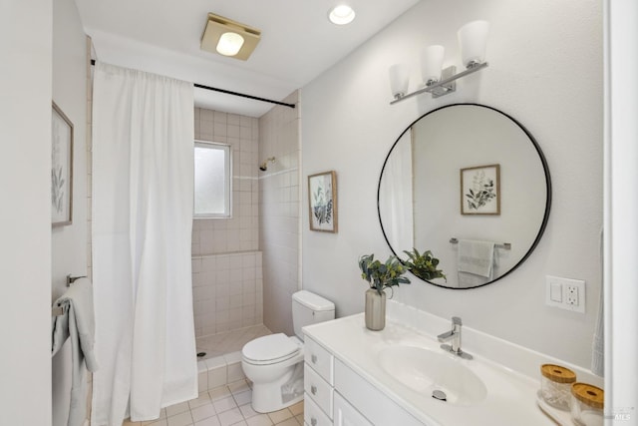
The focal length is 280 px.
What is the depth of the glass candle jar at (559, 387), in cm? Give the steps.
Endpoints: (557, 364), (557, 409)
True span ≈ 13.7 cm
Apparent span = 409 − 364 = 45 px
Depth = focal length × true span ÷ apparent span = 280 × 13.7 ÷ 45 = 85.2 cm
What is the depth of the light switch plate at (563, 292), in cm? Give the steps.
Endpoints: (546, 294), (585, 294)
True span ≈ 13.4 cm
Apparent span = 585 − 546 = 39 px
Depth = focal length × true span ÷ apparent span = 280 × 13.4 ÷ 39 = 96.2 cm
